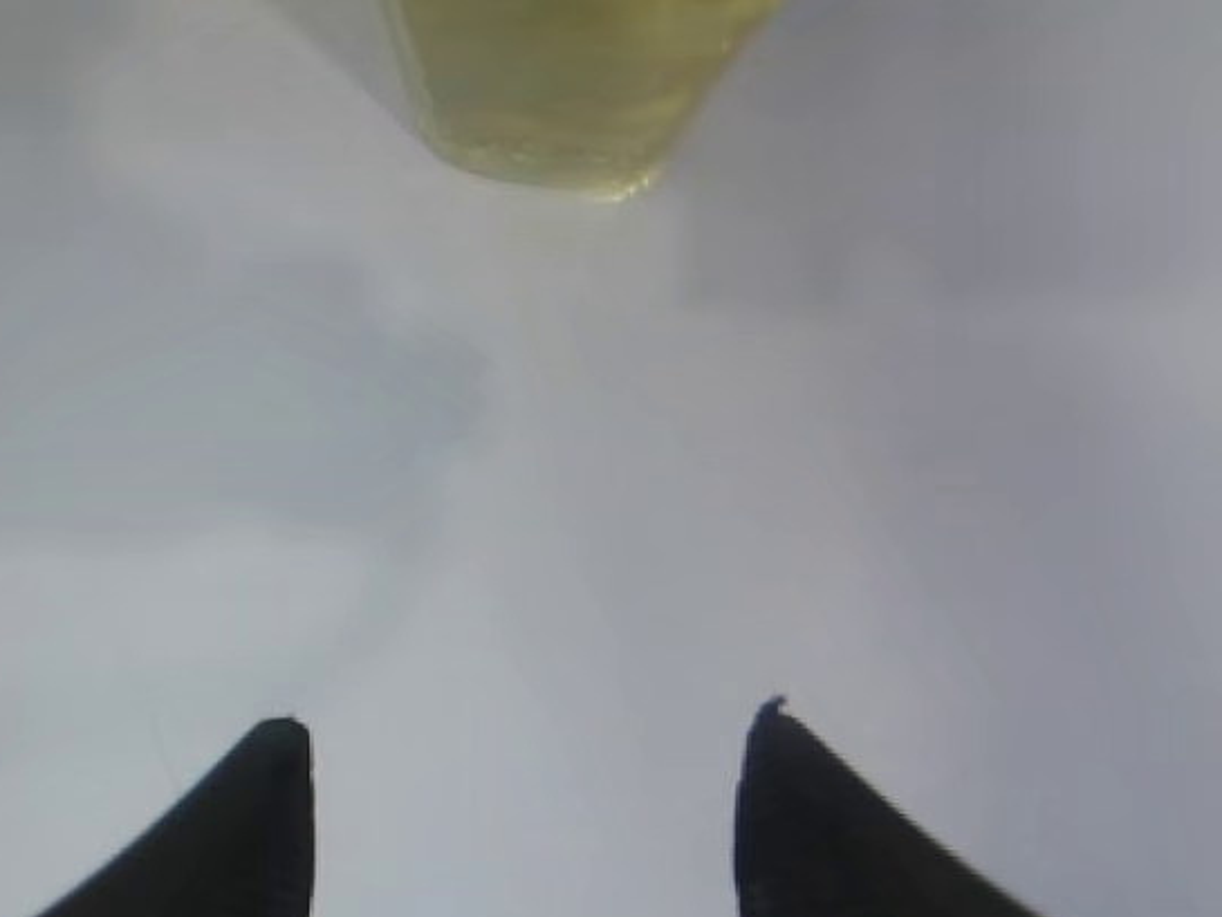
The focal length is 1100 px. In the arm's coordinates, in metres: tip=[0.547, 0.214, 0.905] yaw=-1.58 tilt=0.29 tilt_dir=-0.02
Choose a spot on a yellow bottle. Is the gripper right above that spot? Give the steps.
Yellow bottle: pixel (572, 95)
Spot straight below the gripper: (514, 591)
Error right in the picture ≈ 0.008 m
Error up in the picture ≈ 0.092 m
Picture right, in the arm's axes = (cos(yaw), sin(yaw)) = (cos(-1.58), sin(-1.58)) = (-0.009, -1.000)
Picture up, in the arm's axes = (-sin(yaw), cos(yaw)) = (1.000, -0.009)
Move = error right · picture right + error up · picture up = 0.008 · (-0.009, -1.000) + 0.092 · (1.000, -0.009) = (0.092, -0.009) m
Target = tip + move = (0.547, 0.214) + (0.092, -0.009) = (0.639, 0.205) m
Length of the move = √(0.092² + (-0.009)²) = 0.092 m
Lined up (within 0.02 m)? 0.092 ≥ 0.02, so no
